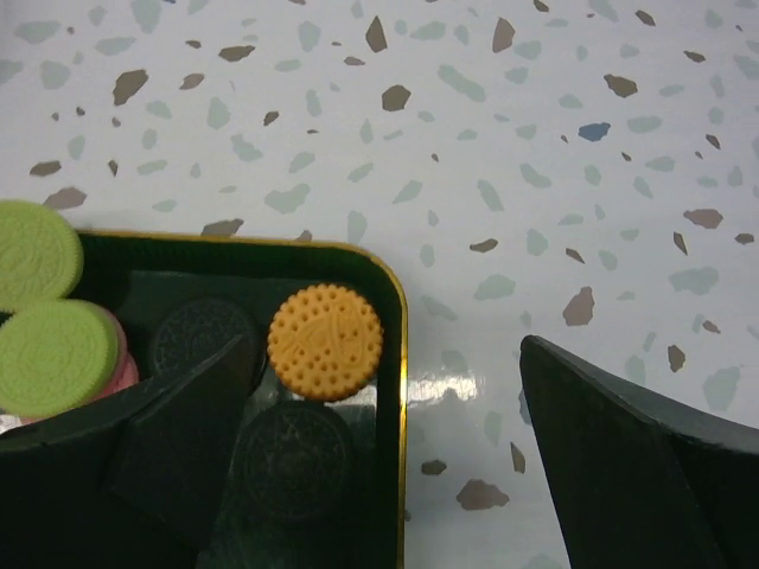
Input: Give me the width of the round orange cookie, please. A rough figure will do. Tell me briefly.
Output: For the round orange cookie, the width is 5 cm.
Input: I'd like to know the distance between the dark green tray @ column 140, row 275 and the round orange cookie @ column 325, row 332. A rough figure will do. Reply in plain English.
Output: Straight-line distance, the dark green tray @ column 140, row 275 to the round orange cookie @ column 325, row 332: 9 cm.
